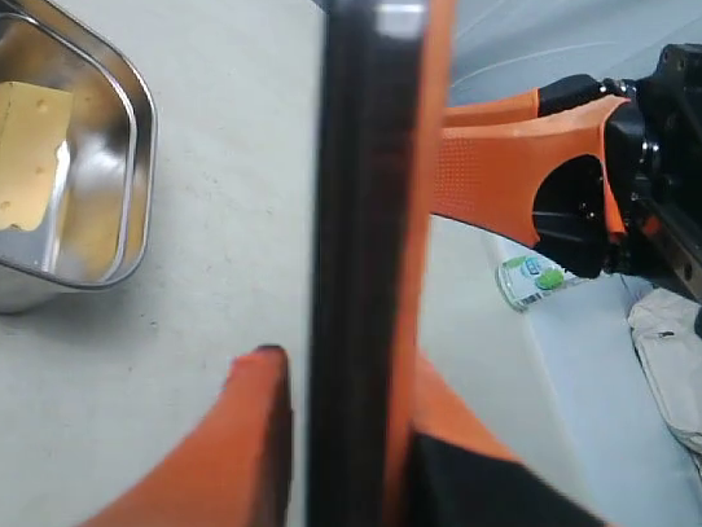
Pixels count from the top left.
(1) Give me the direct distance from the white bag @ (693, 368) to the small bottle @ (531, 280).
[a] 0.640 m [b] 0.158 m [c] 0.078 m [d] 0.318 m
Solution: [a]
(2) How far is the spot at pixel (214, 307) to the spot at pixel (158, 53)?
[a] 0.365 m [b] 0.207 m [c] 1.138 m [d] 0.645 m
Solution: [b]
(3) Give me the range from the camera to the small bottle @ (531, 280).
[a] 0.929 m [b] 0.516 m [c] 3.010 m [d] 1.672 m
Solution: [a]
(4) Camera-to-spot at pixel (158, 53) range?
[a] 0.191 m [b] 0.476 m [c] 0.752 m [d] 0.302 m
Solution: [b]
(5) Give me the depth of the white bag @ (693, 368).
[a] 0.320 m [b] 1.355 m [c] 0.155 m [d] 0.658 m
Solution: [b]
(6) What's the depth to the spot at pixel (609, 487)?
[a] 0.961 m [b] 3.577 m [c] 1.853 m [d] 0.498 m
Solution: [a]
